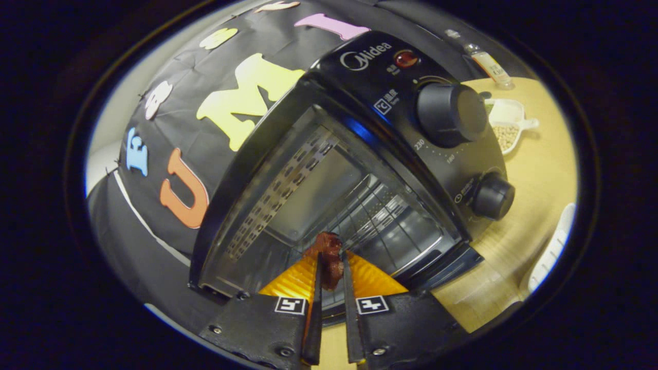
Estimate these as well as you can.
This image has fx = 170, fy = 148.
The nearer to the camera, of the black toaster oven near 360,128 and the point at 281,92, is the black toaster oven near 360,128.
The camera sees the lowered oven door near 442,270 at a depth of 9.6 cm.
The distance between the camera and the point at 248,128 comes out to 42.3 cm.
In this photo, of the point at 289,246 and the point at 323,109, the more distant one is the point at 289,246.
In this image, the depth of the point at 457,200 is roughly 7.4 cm.
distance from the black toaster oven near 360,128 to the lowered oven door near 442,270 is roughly 13.5 cm
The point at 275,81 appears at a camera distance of 38.6 cm.
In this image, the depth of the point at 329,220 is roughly 31.3 cm.
